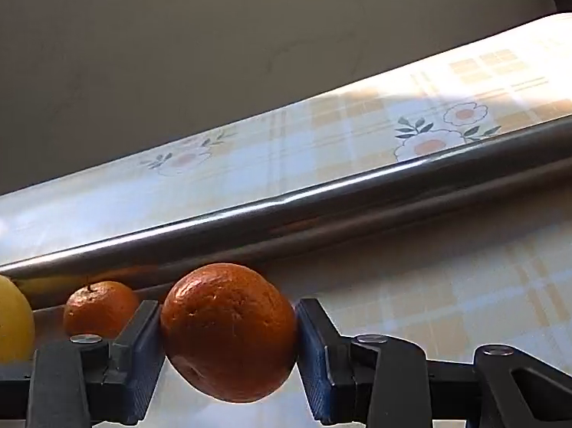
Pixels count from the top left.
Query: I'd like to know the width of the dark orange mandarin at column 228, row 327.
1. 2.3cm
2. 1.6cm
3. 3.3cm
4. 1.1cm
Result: 3
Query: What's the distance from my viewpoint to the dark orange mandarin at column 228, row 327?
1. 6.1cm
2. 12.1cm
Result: 2
